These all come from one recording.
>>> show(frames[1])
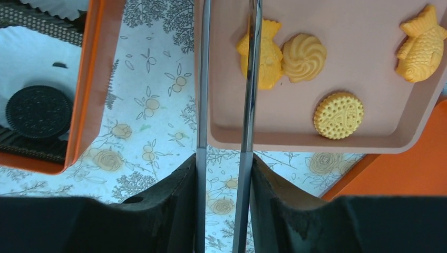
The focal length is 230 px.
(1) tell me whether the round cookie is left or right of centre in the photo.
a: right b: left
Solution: a
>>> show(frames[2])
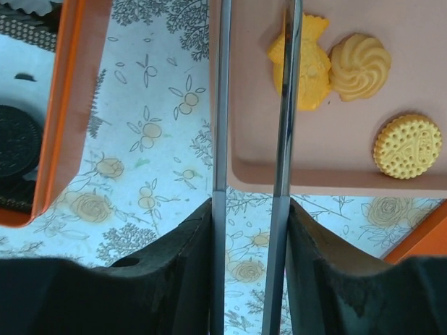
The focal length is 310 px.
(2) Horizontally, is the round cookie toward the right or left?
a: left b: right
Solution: b
